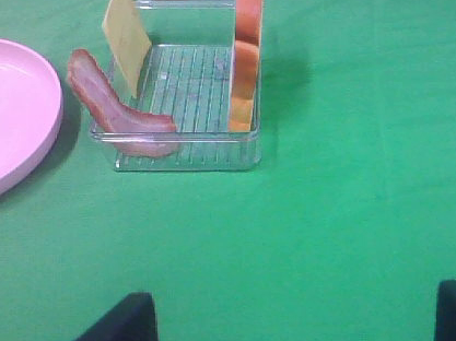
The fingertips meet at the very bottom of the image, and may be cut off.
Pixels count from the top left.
Operator: For alignment with the slice seen at (x=247, y=38), how much vertical motion in the tool frame does the gripper need? Give it in cm. Answer in JSON. Count down as positive.
Robot: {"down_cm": -2.7}
Operator: Is the slice seen at (x=247, y=38) still farther away than 60 centimetres along the line the tool tip is pointing? Answer in JSON.
Robot: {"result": false}
